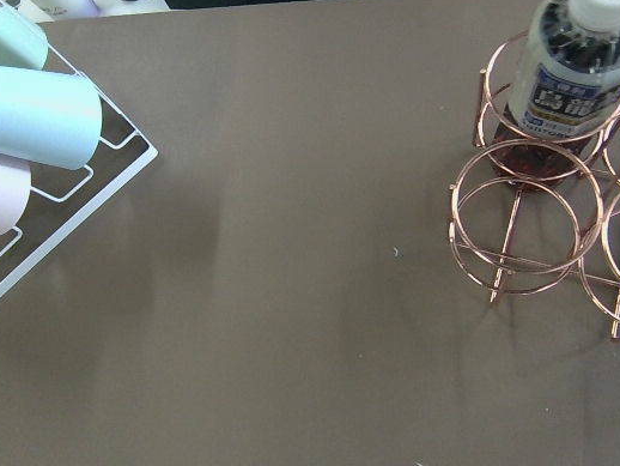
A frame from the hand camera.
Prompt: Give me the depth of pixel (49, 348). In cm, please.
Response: 49.8 centimeters

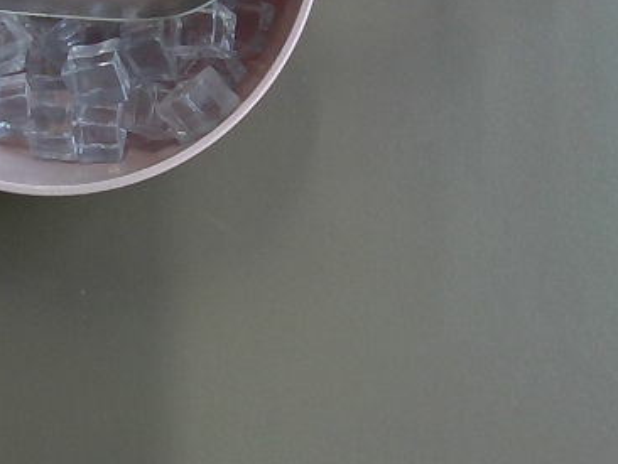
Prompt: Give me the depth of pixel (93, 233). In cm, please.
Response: 38.0 centimeters

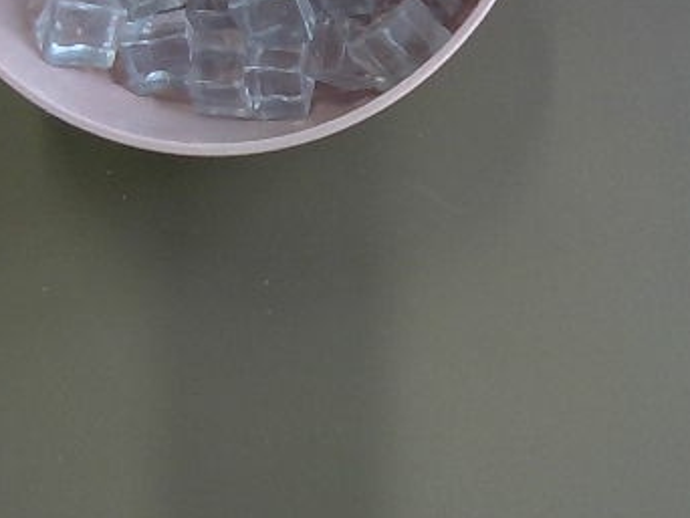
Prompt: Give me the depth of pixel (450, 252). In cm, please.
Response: 37.2 centimeters

